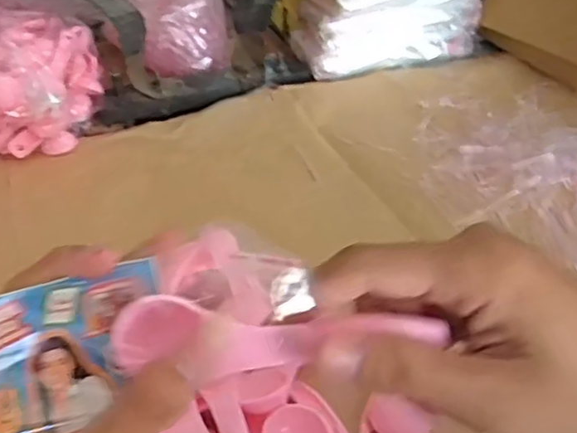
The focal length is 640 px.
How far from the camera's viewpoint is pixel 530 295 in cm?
20.9

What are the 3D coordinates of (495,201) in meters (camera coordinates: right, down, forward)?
(0.162, -0.012, 0.538)

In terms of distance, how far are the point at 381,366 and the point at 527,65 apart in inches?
24.99

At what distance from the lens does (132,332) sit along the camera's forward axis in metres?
0.218

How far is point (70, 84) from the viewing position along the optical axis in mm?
621

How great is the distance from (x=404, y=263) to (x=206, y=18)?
0.567 m

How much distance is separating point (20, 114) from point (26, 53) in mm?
56

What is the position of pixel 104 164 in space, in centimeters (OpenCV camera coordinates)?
(-18.2, -5.1, 60.1)

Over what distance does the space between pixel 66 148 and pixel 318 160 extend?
0.819 feet

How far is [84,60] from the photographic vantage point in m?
0.637

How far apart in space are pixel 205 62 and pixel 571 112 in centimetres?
38.6

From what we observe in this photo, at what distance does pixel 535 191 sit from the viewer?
548 millimetres

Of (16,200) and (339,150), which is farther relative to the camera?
(339,150)

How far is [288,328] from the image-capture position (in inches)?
8.97

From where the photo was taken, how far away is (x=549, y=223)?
1.724 ft

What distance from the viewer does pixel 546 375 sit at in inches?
8.18

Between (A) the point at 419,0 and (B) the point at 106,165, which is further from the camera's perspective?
(A) the point at 419,0

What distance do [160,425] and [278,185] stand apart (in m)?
0.382

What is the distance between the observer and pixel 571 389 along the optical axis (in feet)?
0.682

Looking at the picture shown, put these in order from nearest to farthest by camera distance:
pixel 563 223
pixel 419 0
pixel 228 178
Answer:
pixel 563 223 → pixel 228 178 → pixel 419 0

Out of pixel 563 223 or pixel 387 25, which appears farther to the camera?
pixel 387 25

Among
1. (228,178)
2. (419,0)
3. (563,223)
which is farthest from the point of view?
(419,0)

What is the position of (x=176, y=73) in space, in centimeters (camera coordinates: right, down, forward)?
(-13.3, -16.7, 72.6)
